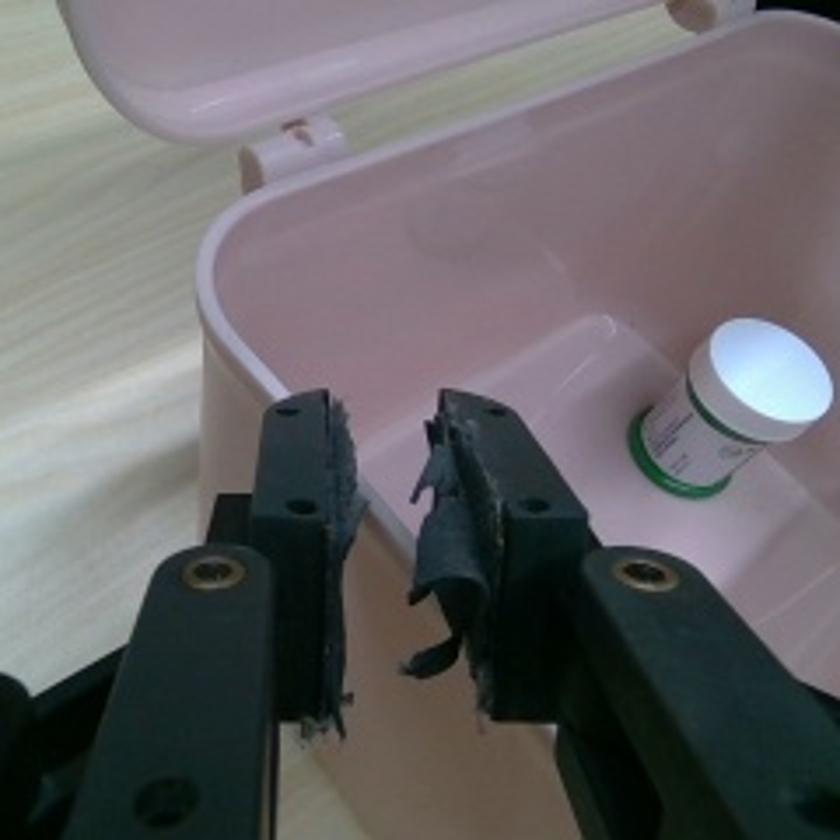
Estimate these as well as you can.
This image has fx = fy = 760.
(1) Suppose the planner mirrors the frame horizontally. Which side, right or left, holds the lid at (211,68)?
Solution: right
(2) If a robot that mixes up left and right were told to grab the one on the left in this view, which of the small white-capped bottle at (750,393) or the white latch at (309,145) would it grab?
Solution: the small white-capped bottle
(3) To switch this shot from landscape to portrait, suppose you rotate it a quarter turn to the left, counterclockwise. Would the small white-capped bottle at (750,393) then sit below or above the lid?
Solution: above
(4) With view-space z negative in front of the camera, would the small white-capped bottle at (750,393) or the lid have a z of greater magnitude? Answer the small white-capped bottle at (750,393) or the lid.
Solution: the small white-capped bottle
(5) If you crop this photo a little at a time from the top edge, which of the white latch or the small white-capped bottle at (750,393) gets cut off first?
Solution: the white latch
